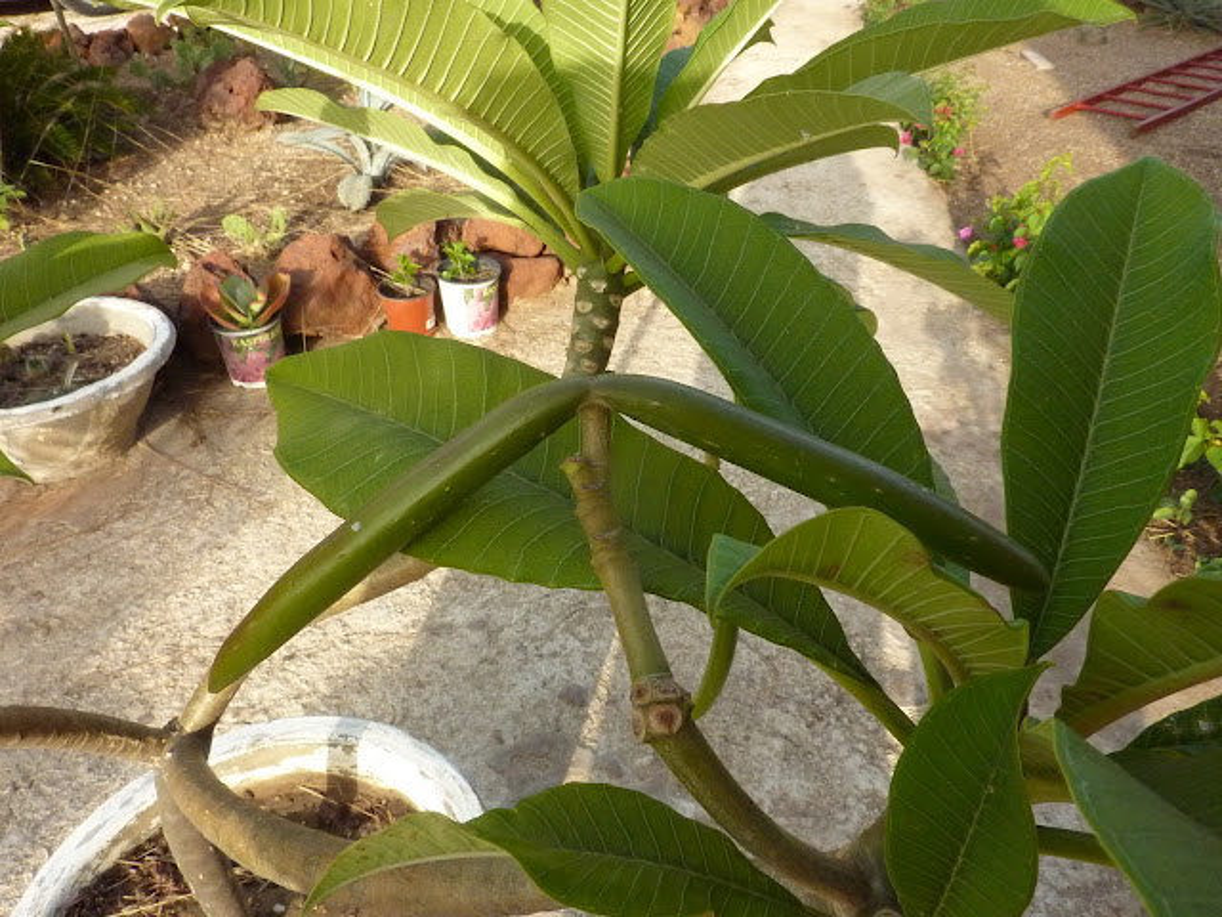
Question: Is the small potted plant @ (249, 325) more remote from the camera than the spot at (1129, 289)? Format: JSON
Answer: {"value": true}

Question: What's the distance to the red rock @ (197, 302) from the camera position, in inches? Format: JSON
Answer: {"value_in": 72.9}

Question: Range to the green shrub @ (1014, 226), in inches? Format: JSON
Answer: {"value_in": 86.3}

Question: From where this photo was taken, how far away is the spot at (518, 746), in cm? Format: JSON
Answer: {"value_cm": 137.0}

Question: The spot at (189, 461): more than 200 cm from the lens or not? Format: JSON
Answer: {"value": false}

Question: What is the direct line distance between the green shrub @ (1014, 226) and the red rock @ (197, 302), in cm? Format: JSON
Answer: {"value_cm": 138.7}

